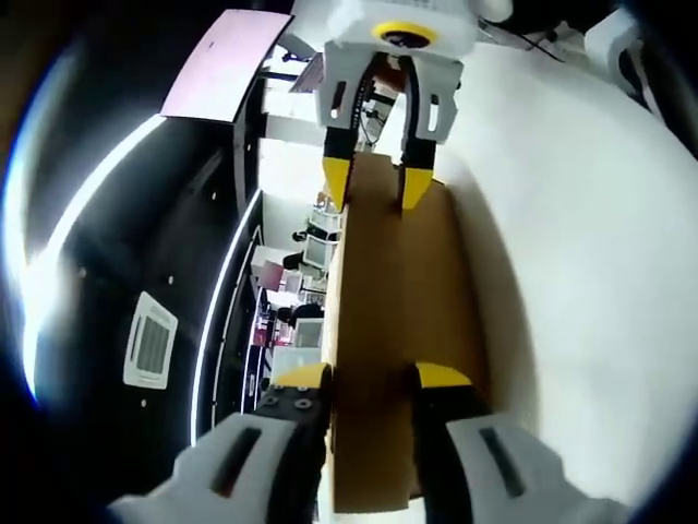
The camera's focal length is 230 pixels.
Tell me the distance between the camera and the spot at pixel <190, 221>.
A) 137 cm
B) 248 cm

B

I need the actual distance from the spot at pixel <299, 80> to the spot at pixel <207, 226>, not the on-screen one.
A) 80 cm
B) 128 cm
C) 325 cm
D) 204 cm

C

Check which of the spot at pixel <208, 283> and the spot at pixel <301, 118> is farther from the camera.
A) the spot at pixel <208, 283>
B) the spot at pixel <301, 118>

B

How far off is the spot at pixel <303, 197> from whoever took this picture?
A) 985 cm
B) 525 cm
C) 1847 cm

B

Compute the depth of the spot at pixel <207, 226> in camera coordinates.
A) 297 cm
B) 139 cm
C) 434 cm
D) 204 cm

A

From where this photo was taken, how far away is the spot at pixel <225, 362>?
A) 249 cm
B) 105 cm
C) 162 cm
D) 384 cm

D

